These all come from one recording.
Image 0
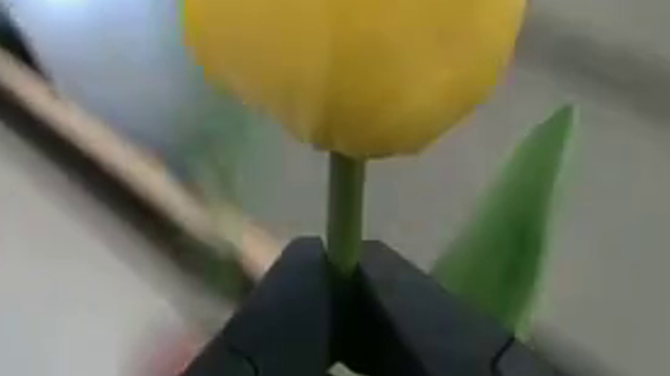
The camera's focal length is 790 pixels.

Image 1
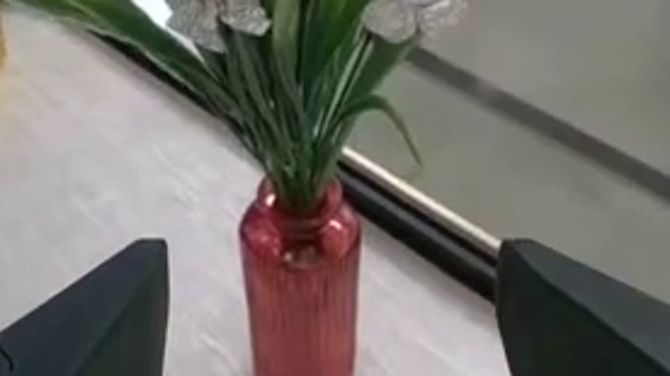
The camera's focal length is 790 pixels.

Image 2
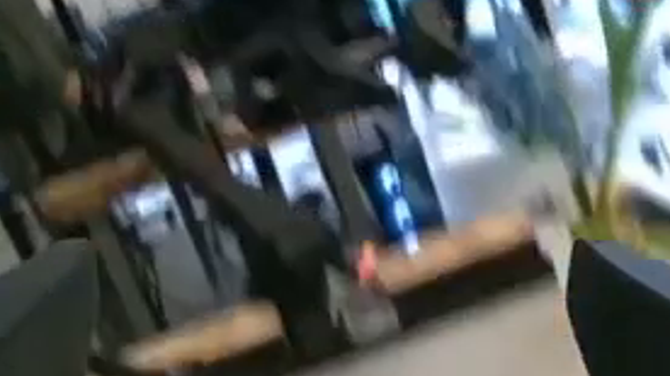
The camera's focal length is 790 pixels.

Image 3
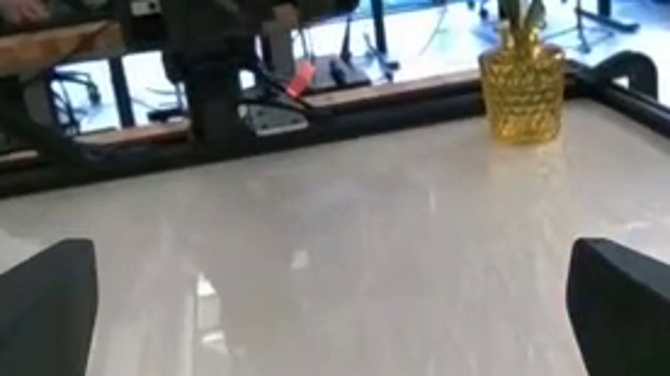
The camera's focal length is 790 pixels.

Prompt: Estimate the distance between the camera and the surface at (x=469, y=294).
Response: approx. 47.5 centimeters

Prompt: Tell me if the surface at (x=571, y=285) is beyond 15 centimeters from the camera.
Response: no

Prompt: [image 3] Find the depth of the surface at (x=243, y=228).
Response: approx. 60.2 centimeters

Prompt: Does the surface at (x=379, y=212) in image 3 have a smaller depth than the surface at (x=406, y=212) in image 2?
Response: yes

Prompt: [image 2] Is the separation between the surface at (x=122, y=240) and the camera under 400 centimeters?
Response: yes

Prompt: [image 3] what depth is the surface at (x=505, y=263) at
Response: approx. 50.5 centimeters

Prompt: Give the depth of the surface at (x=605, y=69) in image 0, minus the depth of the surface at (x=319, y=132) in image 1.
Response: 148.0 centimeters

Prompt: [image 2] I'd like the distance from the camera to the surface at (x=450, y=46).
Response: approx. 52.9 centimeters

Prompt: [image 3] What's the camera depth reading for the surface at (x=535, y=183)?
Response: approx. 62.2 centimeters

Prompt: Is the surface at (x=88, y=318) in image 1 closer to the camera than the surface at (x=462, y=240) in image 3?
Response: yes

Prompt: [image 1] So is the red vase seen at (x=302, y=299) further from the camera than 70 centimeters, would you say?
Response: no

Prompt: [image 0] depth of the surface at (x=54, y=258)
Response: approx. 48.4 centimeters

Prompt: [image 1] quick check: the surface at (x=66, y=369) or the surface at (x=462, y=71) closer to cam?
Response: the surface at (x=66, y=369)

